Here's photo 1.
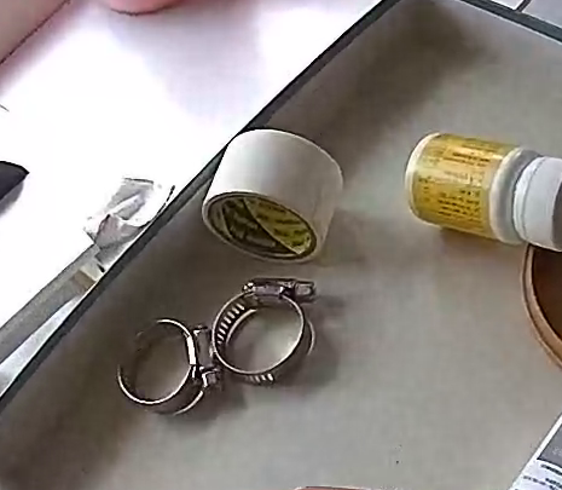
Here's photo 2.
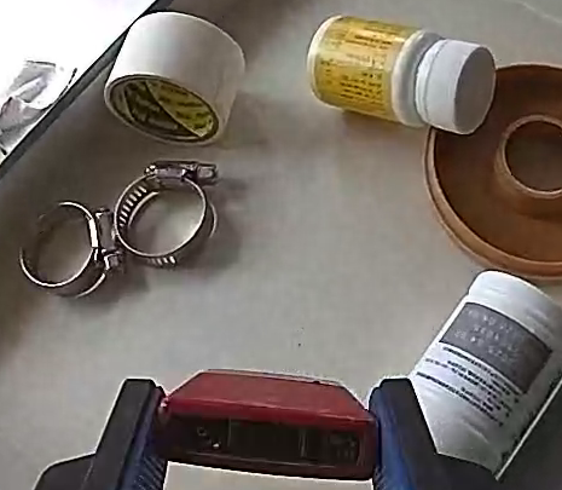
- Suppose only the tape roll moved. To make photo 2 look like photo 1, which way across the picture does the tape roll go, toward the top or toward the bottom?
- toward the bottom
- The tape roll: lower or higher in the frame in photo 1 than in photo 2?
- lower
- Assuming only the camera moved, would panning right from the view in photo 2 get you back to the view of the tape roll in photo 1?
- no
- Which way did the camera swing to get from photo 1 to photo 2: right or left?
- right
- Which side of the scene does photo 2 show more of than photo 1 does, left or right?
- right
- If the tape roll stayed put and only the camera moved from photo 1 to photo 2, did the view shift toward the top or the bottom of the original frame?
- the bottom
